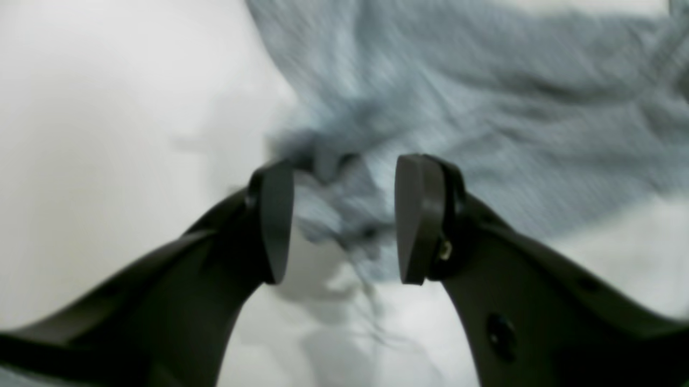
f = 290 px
Does the gap between the lens and the spot at pixel (168, 50) exceed 0.1 meters?
[A] Yes [B] No
=> [A]
Quick one: depth of the spot at pixel (96, 169)?
[A] 0.240 meters [B] 0.692 meters [C] 0.407 meters [D] 1.176 meters
=> [A]
For the log: distance between the spot at pixel (169, 212) and the spot at pixel (90, 144)?
[A] 0.128 meters [B] 0.083 meters
=> [B]
need distance the spot at pixel (96, 169) to the spot at pixel (594, 34)
[A] 0.419 meters [B] 0.199 meters [C] 0.095 meters [D] 0.883 meters
=> [A]
Need depth of the spot at pixel (286, 321) from the camera.
[A] 0.270 meters [B] 0.181 meters [C] 0.403 meters [D] 0.600 meters
=> [A]
Are the camera and the spot at pixel (147, 130) less than 0.6 meters apart?
[A] No [B] Yes
=> [B]
Estimate the distance from the camera to the spot at pixel (90, 144).
[A] 0.236 meters [B] 0.375 meters
=> [A]
